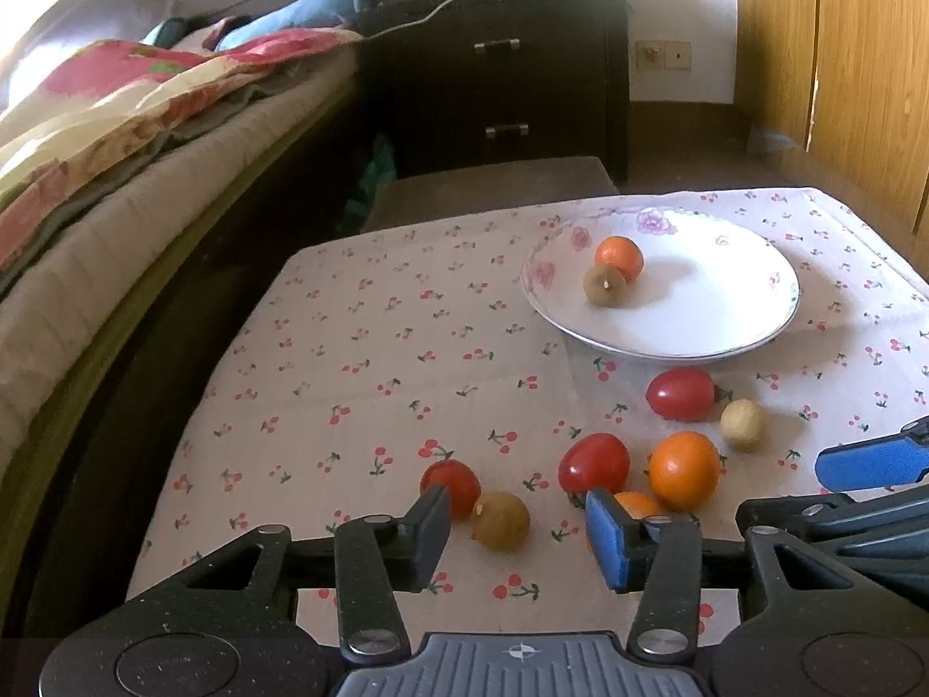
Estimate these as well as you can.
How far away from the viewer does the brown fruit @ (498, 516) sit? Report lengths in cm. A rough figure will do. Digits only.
20
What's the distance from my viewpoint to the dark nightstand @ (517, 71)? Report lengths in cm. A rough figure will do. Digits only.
87
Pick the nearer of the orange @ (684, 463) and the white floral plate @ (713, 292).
orange
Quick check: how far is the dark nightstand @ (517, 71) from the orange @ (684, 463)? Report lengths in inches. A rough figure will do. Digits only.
38
